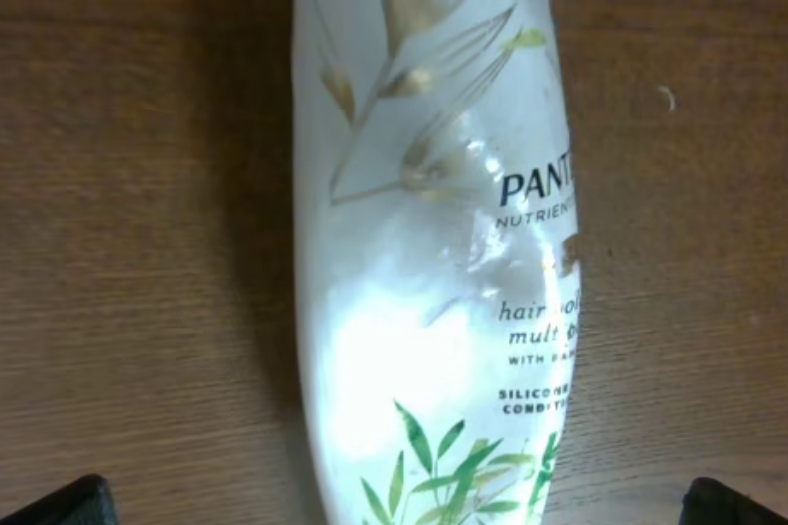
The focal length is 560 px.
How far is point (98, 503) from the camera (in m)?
0.091
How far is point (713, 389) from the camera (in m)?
0.204
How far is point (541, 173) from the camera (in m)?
0.102
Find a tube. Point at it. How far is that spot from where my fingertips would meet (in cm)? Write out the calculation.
Where the fingertips would meet: at (388, 509), depth ~ 9.5 cm
Tube: at (438, 272), depth ~ 10.7 cm
Forward = object depth - fingertip depth = 10.7 - 9.5 = 1.2 cm
Right of the fingertips ~ 1.0 cm
Down from the fingertips ~ -4.1 cm
Straight-line distance = sqrt(forward**2 + right**2 + down**2) = sqrt(1.2**2 + 1.0**2 + (-4.1)**2) = 4.4 cm
